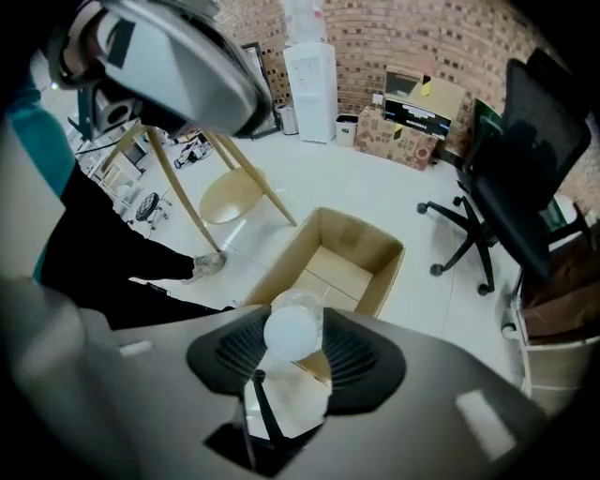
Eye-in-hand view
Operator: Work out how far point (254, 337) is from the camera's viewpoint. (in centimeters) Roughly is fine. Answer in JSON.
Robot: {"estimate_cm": 8}
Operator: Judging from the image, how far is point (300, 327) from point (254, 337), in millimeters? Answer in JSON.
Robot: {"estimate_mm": 30}
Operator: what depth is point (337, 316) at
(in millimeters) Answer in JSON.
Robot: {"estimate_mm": 83}
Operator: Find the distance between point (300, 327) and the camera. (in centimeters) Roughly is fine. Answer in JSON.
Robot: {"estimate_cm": 8}
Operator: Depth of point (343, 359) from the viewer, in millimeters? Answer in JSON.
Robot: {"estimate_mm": 68}
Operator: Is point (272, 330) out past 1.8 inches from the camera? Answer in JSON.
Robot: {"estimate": true}
